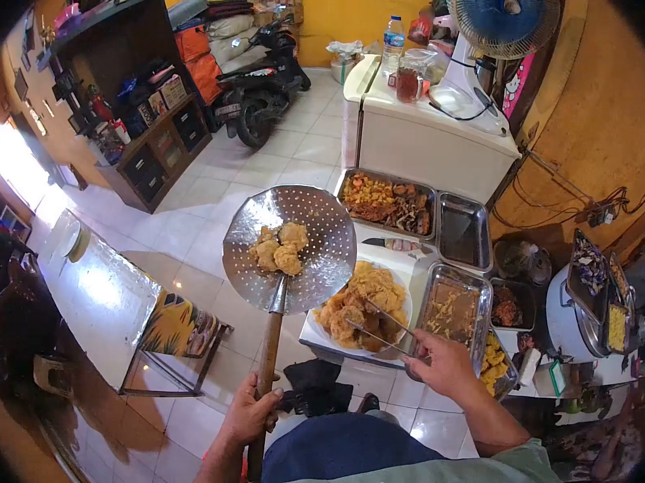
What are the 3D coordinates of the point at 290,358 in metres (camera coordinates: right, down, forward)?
(-0.172, 0.633, 1.228)

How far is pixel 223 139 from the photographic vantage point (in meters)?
2.225

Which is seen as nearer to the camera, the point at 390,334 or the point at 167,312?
the point at 390,334

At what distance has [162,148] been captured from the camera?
1.657 m

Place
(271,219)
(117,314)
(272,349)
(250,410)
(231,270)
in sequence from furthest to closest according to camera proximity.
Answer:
(117,314) → (271,219) → (231,270) → (272,349) → (250,410)

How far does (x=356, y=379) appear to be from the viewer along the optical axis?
1.160m

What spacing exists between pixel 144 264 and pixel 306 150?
162.7cm

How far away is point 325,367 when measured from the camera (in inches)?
46.73

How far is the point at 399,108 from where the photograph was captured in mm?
544

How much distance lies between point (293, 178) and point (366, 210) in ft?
4.274

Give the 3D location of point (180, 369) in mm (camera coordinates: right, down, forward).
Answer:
(-864, 771, 1176)

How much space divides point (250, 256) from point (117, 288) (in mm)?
798

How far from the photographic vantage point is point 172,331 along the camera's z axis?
83.5 cm

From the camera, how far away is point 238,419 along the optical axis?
27.0 cm

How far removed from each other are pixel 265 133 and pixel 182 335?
1840mm

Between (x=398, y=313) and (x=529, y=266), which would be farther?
(x=529, y=266)

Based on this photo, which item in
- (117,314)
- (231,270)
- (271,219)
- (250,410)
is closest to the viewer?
(250,410)

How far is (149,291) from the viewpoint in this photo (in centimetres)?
74.9

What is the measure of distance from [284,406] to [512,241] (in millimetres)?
1354

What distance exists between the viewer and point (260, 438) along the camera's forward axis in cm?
27.9

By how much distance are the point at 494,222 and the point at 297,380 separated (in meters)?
1.214

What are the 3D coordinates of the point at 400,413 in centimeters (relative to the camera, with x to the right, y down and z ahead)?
(42.7, 93.3, 106.6)

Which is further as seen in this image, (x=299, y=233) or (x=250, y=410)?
(x=299, y=233)
